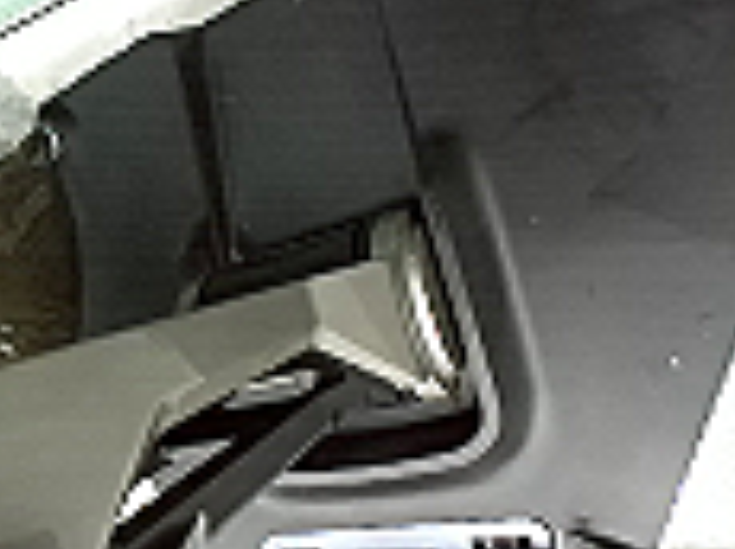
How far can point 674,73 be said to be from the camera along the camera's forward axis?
416 millimetres

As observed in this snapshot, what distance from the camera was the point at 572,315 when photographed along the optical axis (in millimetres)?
440

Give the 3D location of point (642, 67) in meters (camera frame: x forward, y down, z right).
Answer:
(0.423, -0.143, 0.187)

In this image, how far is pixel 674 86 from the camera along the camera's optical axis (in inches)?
16.42

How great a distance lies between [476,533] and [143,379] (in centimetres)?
36.2

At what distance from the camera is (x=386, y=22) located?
0.472 meters

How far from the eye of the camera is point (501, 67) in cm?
44.7

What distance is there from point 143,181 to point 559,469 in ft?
1.457

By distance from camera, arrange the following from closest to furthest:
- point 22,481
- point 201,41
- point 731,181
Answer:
point 22,481, point 731,181, point 201,41

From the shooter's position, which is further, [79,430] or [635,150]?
[635,150]

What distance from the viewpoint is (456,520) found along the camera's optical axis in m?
0.461

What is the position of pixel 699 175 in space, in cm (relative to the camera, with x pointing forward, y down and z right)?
(41.8, -6.7, 22.2)

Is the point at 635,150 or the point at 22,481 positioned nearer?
the point at 22,481

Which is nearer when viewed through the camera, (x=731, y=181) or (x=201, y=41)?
(x=731, y=181)

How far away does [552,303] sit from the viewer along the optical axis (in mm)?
443

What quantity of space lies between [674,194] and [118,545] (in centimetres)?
41.1

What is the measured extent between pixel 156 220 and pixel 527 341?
35.6 centimetres

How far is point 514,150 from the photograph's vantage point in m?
0.448

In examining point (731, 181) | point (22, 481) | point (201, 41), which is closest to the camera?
point (22, 481)

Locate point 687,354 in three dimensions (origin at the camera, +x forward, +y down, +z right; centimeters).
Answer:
(42.5, 5.6, 21.9)

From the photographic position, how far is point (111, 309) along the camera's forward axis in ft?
1.699

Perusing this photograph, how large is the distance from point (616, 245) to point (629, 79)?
0.116 m
